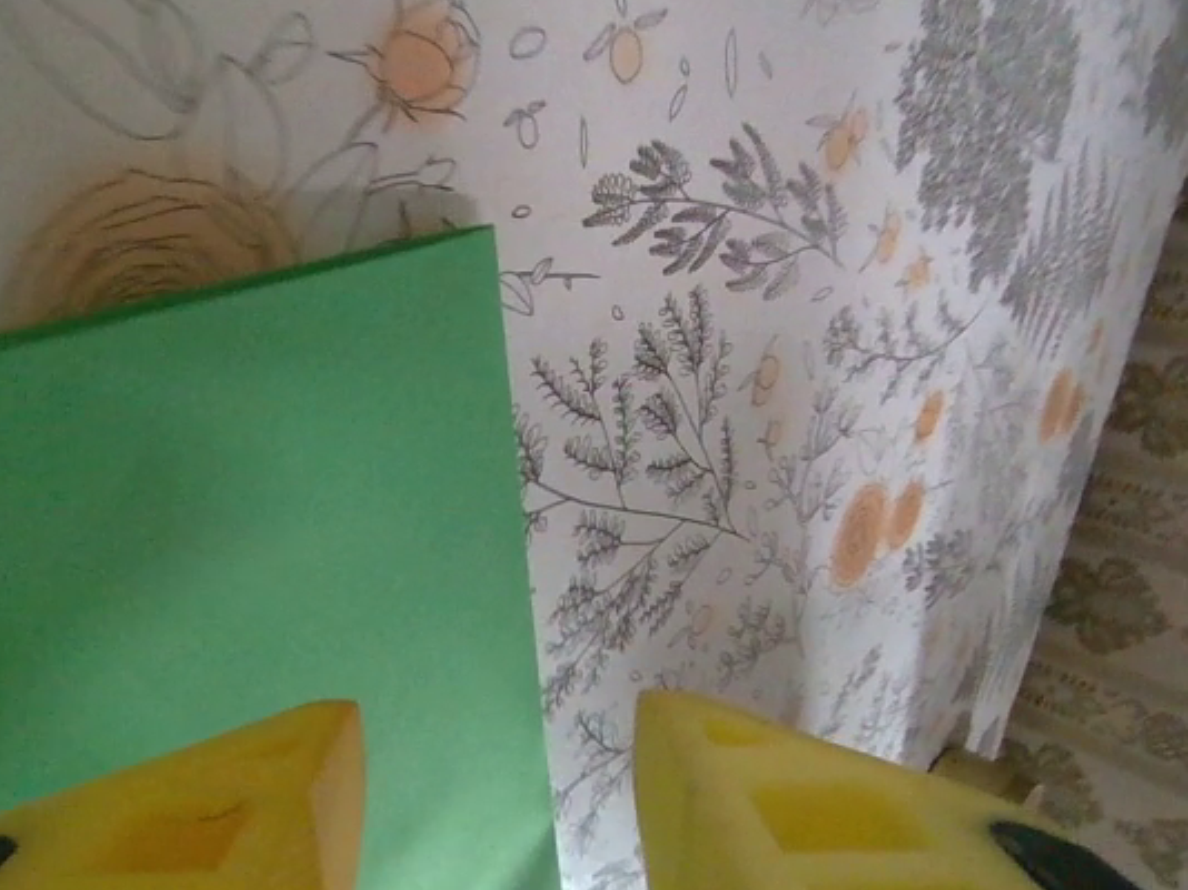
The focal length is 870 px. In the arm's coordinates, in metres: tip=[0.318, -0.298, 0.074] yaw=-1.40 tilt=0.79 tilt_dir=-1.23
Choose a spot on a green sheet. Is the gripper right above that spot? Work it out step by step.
Green sheet: pixel (152, 528)
Where the gripper would land: (262, 580)
Error right in the picture ≈ -0.015 m
Error up in the picture ≈ 0.014 m
Picture right, in the arm's axes = (cos(yaw), sin(yaw)) = (cos(-1.40), sin(-1.40)) = (0.170, -0.985)
Picture up, in the arm's axes = (-sin(yaw), cos(yaw)) = (0.985, 0.170)
Move = error right × picture right + error up × picture up = -0.015 × (0.170, -0.985) + 0.014 × (0.985, 0.170) = (0.011, 0.017) m
Target = tip + move = (0.318, -0.298) + (0.011, 0.017) = (0.329, -0.281) m
Length of the move = √(0.011² + 0.017²) = 0.02025 m
Lined up (within 0.02 m)? 0.02025 ≥ 0.02, so no
